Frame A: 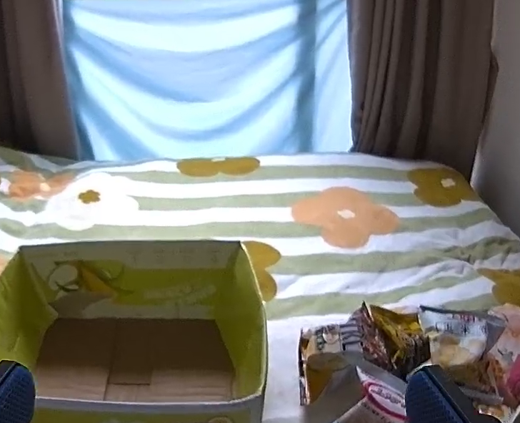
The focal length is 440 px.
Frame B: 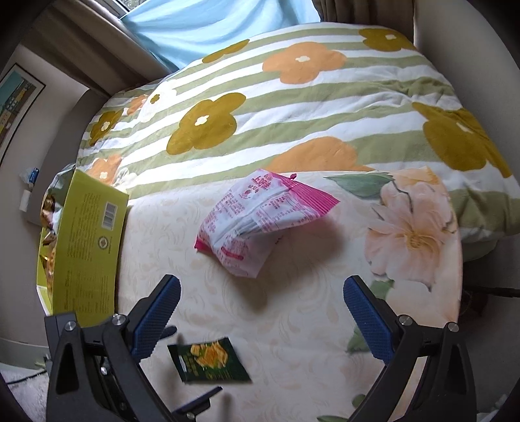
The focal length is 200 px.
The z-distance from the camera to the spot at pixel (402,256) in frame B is 137 mm.
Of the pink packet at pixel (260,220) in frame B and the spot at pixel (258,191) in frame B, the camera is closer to the pink packet at pixel (260,220) in frame B.
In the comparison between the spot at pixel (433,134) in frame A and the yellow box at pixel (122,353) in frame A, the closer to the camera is the yellow box at pixel (122,353) in frame A.
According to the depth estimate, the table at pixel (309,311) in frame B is 157 mm from the camera.
